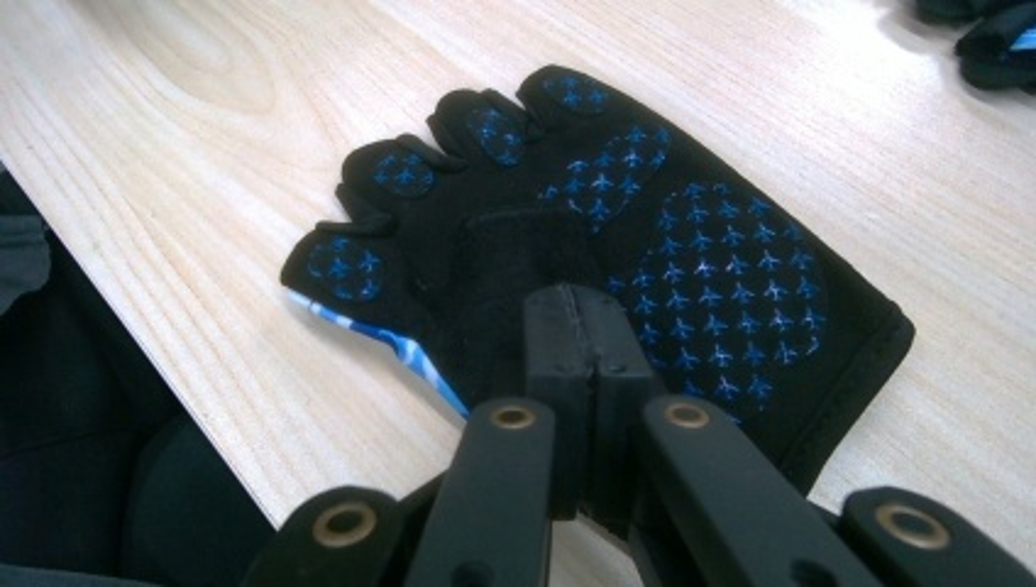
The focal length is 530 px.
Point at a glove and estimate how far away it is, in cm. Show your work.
Pixel: (570, 191)
Endpoints: (381, 142), (834, 446)
Span in pixels = √((834 - 381)² + (446 - 142)²) = 546 px
Actual span ≈ 12.5 cm
Depth = focal length × actual span / span in pixels = 530 × 12.5 / 546 = 12.1 cm
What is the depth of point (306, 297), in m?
0.121
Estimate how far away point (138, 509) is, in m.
0.206
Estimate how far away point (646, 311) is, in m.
0.098
